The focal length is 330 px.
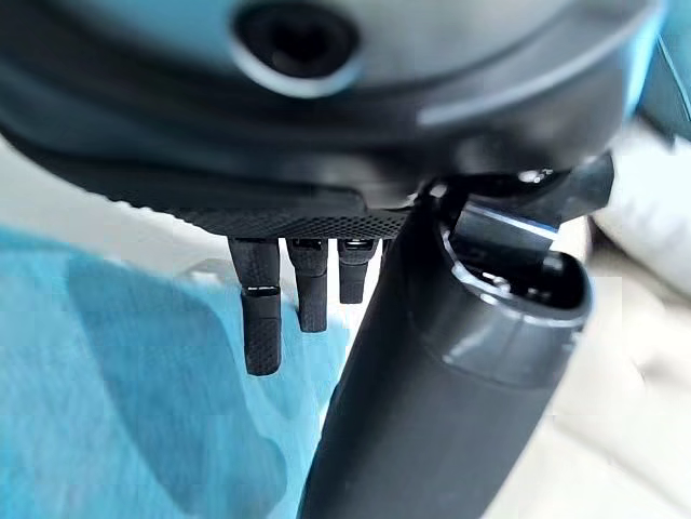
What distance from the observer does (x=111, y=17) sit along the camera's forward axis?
0.035m

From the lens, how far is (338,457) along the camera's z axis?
3.07 inches

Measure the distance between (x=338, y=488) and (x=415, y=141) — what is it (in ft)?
0.258

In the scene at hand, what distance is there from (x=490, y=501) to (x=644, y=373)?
1.866ft

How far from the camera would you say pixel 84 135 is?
0.047 meters

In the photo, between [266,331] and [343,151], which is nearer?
[343,151]

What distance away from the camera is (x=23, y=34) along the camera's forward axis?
0.036m

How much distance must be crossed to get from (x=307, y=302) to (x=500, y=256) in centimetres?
11.0

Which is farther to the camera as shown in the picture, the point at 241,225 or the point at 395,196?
the point at 241,225

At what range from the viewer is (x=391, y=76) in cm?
4.3

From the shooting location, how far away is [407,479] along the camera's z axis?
0.070 m

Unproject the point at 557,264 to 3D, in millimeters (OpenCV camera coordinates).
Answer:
(39, -2, 65)

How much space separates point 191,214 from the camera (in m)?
0.075

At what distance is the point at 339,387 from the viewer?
8.1 centimetres

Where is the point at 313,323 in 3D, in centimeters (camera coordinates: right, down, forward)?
(-2.4, 2.6, 16.4)

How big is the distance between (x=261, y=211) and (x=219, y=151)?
16 millimetres

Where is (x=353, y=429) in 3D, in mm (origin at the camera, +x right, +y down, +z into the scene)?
(-2, 35, 73)

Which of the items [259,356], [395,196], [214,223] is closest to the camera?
[395,196]

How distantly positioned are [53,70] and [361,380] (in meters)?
0.069

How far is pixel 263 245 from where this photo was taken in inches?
4.86

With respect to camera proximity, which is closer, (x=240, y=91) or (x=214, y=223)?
(x=240, y=91)

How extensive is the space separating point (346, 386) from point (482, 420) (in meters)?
0.030

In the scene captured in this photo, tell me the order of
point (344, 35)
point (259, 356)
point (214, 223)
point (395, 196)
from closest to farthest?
point (344, 35) → point (395, 196) → point (214, 223) → point (259, 356)
